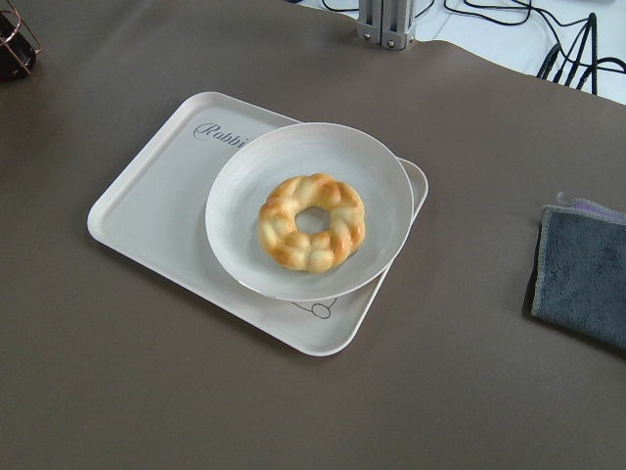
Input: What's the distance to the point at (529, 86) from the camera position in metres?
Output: Its depth is about 0.509 m.
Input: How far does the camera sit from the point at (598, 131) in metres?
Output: 0.471 m.
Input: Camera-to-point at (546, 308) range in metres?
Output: Looks like 0.375 m.
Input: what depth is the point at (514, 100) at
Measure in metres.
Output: It's roughly 0.502 m from the lens.
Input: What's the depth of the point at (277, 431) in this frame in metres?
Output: About 0.363 m from the camera.
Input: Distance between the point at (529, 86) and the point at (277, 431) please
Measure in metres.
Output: Around 0.448 m, point to point.
